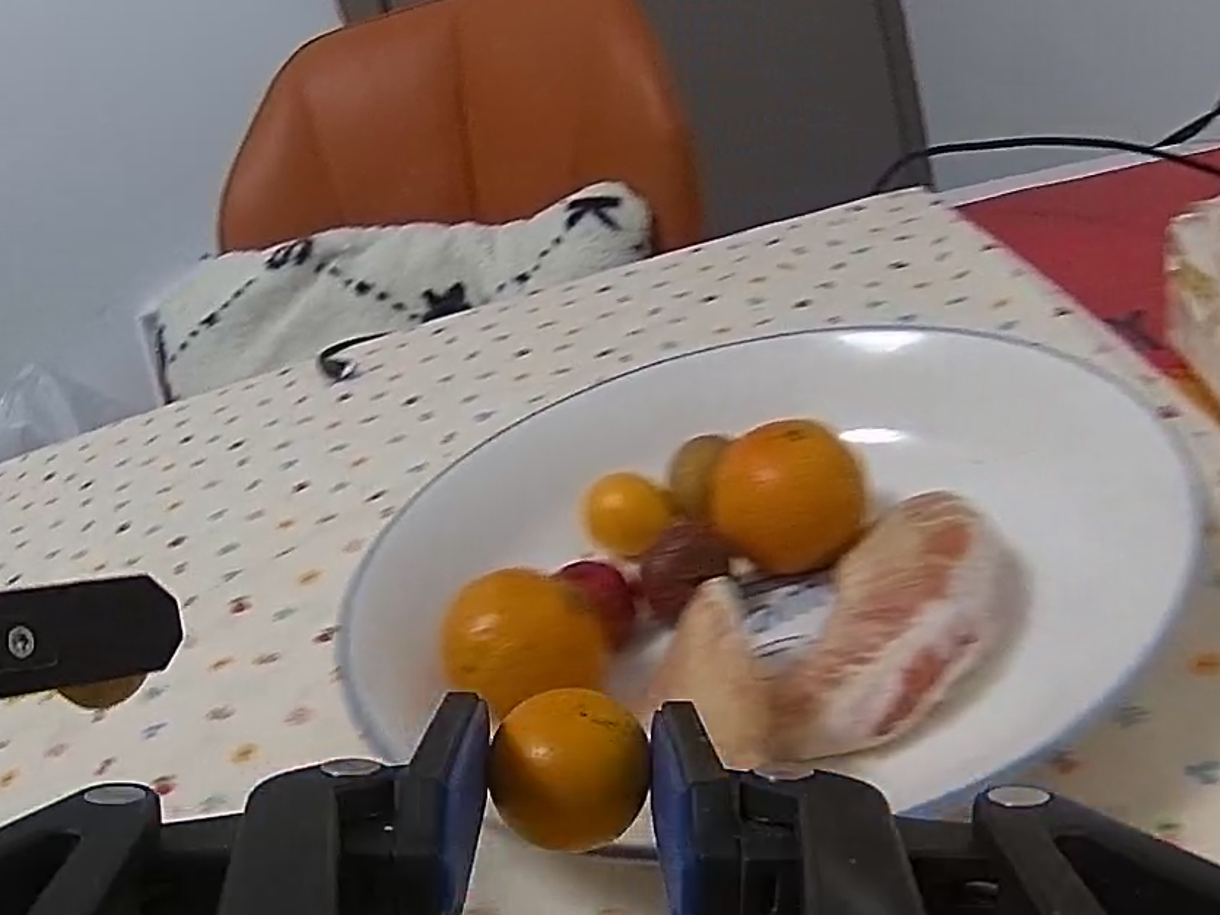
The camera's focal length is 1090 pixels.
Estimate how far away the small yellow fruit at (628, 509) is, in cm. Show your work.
Physical size ≈ 2.4 cm
Edge pixels: (593, 545), (655, 483)
Size in the image = sqrt((655 - 593)^2 + (545 - 483)^2) = 88 px
Depth = focal length * physical size / size in the image = 1090 * 2.4 / 88 = 29.7 cm
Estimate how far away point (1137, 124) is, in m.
1.079
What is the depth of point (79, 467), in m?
0.530
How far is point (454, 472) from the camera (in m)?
0.313
